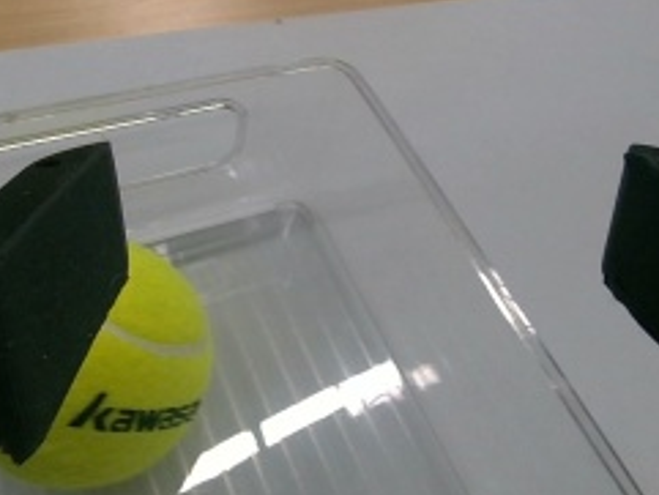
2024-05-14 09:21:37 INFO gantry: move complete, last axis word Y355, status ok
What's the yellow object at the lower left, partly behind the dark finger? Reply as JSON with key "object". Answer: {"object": "tennis ball"}
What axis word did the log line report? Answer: The log line reported Y355.
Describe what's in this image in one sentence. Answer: A yellow tennis ball sits in a clear plastic tray on a light surface, with two dark gripper fingers at the left and right edges.
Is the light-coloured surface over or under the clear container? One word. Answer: Under
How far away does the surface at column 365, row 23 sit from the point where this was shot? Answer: Approx. 33.7 centimetres
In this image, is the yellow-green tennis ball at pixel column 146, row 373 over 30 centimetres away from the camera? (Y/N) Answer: N
